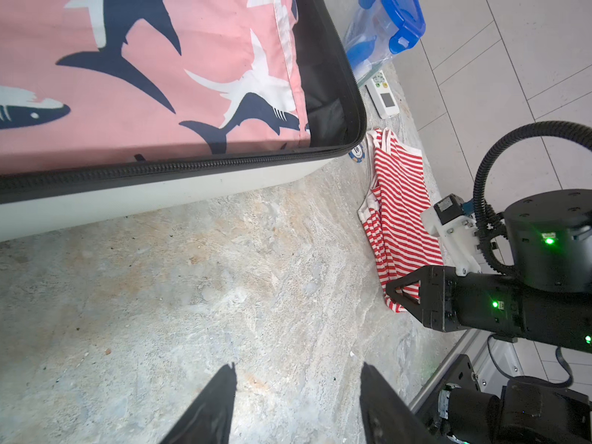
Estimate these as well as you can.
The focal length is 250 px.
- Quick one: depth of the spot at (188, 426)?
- 2.4 in.
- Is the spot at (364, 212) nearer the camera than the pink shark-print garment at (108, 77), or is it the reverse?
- It looks like the pink shark-print garment at (108, 77) is nearer.
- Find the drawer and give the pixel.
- No drawer in view, so I can't say.
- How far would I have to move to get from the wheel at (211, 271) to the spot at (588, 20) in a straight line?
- No wheel in view, so I can't say.
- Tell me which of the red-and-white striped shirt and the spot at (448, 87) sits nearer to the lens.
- The closer one is the red-and-white striped shirt.
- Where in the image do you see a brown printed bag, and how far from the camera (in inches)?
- I can't answer that: there isn't a brown printed bag in the photo.
